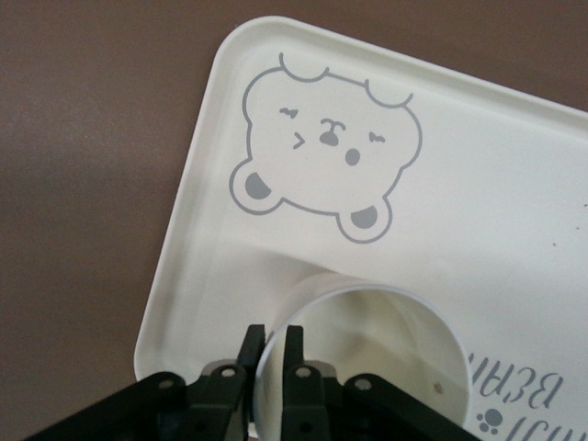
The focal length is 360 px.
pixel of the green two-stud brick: Not found.
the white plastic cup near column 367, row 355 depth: 20.1 cm.
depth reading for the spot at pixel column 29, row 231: 19.6 cm.
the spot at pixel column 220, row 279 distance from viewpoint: 19.9 cm.
